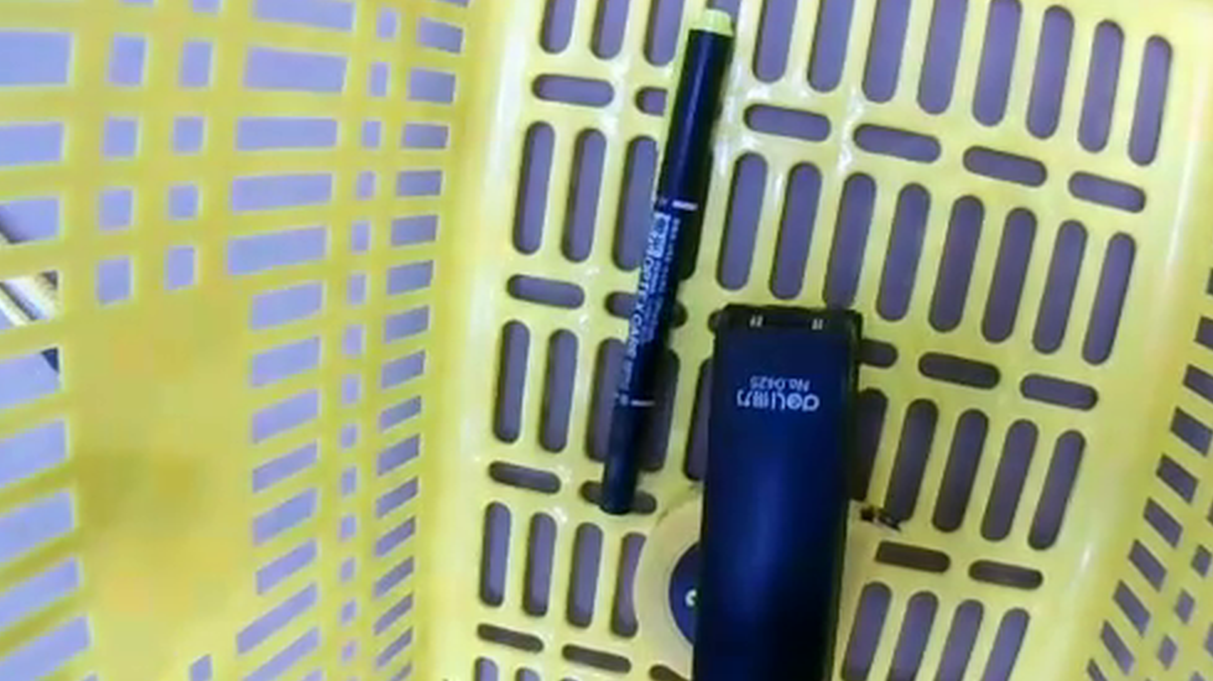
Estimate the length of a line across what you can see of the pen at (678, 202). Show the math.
Real size: about 13.2 cm
Opposite edges: (618, 514), (716, 11)
Size in pixels = sqrt((716 - 618)^2 + (514 - 11)^2) = 512 px
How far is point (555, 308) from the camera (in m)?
0.234
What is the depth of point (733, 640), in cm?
18.2
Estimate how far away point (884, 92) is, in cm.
20.9
